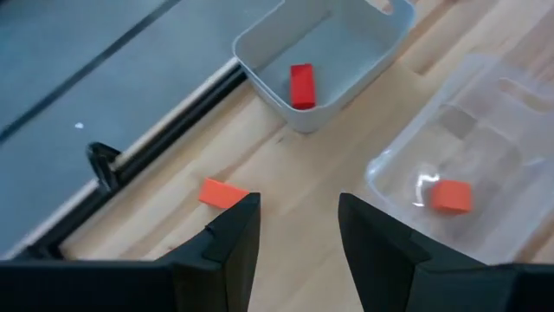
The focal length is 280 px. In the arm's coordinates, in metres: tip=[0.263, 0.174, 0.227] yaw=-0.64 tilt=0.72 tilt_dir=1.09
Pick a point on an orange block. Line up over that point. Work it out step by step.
Orange block: pixel (223, 192)
Spot straight below the gripper: (317, 245)
Error right in the image ~ -0.108 m
Error up in the image ~ 0.059 m
Image right, in the arm's axes = (cos(yaw), sin(yaw)) = (cos(-0.64), sin(-0.64)) = (0.802, -0.597)
Image up, in the arm's axes = (-sin(yaw), cos(yaw)) = (0.597, 0.802)
Move = error right * image right + error up * image up = -0.108 * (0.802, -0.597) + 0.059 * (0.597, 0.802) = (-0.051, 0.112) m
New position = tip + move = (0.263, 0.174) + (-0.051, 0.112) = (0.212, 0.286) m
Distance to move = sqrt((-0.051)**2 + 0.112**2) = 0.123 m
Lined up before the move (within 0.02 m)? 0.123 >= 0.02, so no
